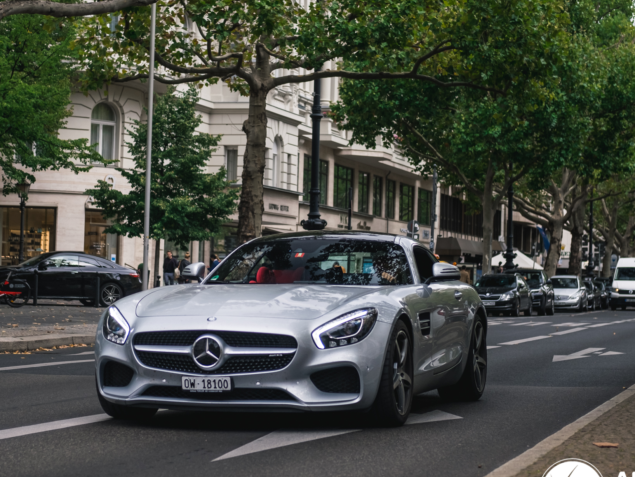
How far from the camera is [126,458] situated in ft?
20.0

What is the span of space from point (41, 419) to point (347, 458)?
2.53 m

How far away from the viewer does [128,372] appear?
7039 millimetres

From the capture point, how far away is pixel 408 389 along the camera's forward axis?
7613mm

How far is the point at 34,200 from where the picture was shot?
38.1m

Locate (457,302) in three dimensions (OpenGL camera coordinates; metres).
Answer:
(1.18, -0.54, -9.13)

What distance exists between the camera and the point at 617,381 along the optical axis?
11.9 meters

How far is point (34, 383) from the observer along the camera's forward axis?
1014cm

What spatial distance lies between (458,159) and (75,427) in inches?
1487

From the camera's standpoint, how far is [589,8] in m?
46.2

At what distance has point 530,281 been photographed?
4020cm

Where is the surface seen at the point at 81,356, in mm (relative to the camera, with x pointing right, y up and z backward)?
(-3059, -1522, -13967)

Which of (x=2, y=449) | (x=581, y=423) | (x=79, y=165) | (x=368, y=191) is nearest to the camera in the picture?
(x=2, y=449)

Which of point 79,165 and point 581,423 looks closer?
point 581,423

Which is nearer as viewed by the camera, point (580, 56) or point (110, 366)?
point (110, 366)

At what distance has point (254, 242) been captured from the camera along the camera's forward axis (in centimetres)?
885

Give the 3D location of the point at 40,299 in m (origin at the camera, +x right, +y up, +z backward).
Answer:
(-7.97, -1.76, -31.05)

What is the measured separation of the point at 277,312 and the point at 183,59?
1894cm

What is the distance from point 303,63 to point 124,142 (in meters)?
18.6

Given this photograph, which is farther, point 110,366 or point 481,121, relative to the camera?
point 481,121

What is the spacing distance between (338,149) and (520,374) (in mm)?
40340

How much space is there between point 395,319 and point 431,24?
55.2 ft

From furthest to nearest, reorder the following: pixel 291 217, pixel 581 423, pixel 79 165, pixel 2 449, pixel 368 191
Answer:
1. pixel 368 191
2. pixel 291 217
3. pixel 79 165
4. pixel 581 423
5. pixel 2 449
